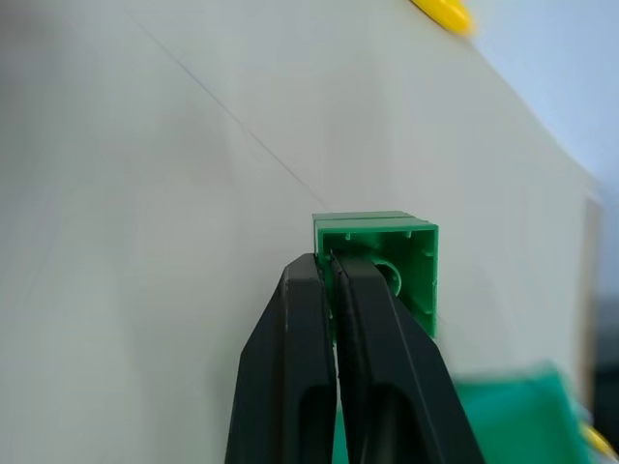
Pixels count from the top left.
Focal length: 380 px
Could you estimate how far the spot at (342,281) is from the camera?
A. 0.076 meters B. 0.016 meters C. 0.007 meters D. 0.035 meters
A
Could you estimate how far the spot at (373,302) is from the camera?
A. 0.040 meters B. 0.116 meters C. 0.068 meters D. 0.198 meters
C
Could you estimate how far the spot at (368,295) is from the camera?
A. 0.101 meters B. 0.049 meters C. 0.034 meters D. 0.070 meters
D
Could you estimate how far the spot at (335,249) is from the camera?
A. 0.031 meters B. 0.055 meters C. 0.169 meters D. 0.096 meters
D
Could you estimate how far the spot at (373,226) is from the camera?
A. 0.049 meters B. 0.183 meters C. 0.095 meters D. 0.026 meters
C
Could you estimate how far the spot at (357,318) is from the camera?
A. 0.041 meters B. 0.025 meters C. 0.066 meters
C
